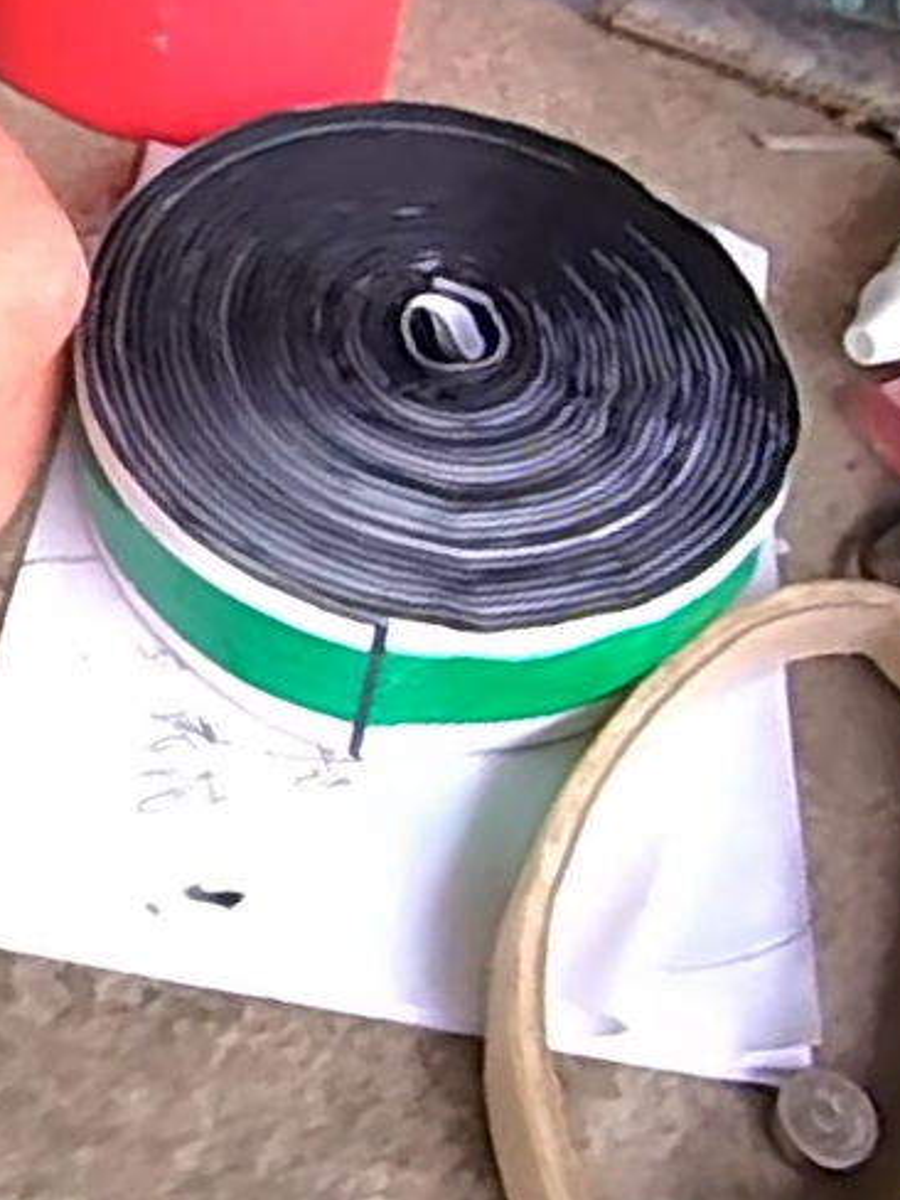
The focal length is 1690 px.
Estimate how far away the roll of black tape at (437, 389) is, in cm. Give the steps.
Edges: (72, 429), (802, 429)
Real span: about 10.0 cm
Span in pixels = 802 - 72 = 730 px
Distance from the camera = focal length * real span / span in pixels = 1690 * 10.0 / 730 = 23.2 cm
